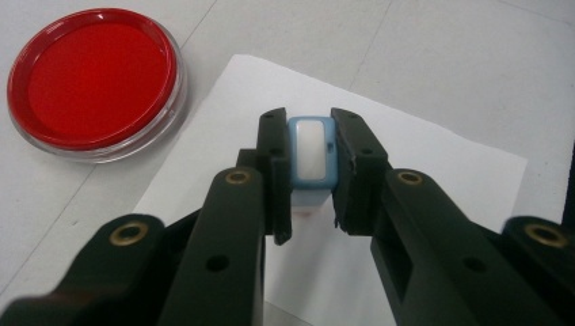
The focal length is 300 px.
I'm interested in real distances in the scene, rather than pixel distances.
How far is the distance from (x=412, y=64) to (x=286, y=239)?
0.118 m

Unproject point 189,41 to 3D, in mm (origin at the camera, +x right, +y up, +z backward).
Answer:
(-53, 66, -159)

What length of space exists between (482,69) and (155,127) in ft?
0.548

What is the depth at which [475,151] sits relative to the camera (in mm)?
139

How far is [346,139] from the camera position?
0.094 m

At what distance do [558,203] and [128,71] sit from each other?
206 millimetres

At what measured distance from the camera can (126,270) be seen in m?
0.052

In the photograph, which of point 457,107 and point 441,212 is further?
point 457,107

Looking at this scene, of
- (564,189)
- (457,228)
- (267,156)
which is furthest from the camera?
(564,189)

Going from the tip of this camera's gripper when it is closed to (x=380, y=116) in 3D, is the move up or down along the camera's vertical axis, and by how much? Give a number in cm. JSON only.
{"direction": "up", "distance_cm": 1.8}

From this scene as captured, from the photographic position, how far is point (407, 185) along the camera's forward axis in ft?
0.251

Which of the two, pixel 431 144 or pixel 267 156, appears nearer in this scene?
pixel 267 156

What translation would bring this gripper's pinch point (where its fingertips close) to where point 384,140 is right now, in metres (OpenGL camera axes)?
(0.041, 0.006, -0.033)

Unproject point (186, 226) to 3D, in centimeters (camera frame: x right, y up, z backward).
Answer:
(-2.6, -1.6, -7.6)

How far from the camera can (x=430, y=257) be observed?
0.056 metres

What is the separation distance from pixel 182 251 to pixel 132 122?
3.15 inches

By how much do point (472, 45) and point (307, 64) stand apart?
3.60 inches

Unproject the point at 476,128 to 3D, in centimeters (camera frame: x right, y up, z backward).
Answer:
(9.3, 1.7, -14.3)

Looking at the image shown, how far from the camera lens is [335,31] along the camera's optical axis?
16.1 centimetres

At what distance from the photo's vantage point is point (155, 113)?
0.132 metres

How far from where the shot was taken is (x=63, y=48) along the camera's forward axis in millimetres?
142

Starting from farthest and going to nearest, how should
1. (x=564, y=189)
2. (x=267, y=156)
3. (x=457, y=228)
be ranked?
(x=564, y=189), (x=267, y=156), (x=457, y=228)

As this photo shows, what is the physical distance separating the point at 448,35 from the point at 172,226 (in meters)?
0.169

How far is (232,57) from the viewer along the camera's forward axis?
15.5 centimetres

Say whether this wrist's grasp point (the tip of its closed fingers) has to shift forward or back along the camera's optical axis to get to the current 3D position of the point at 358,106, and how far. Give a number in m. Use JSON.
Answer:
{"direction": "forward", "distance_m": 0.039}

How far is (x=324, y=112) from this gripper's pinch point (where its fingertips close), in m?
0.045

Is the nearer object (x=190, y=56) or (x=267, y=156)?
(x=267, y=156)
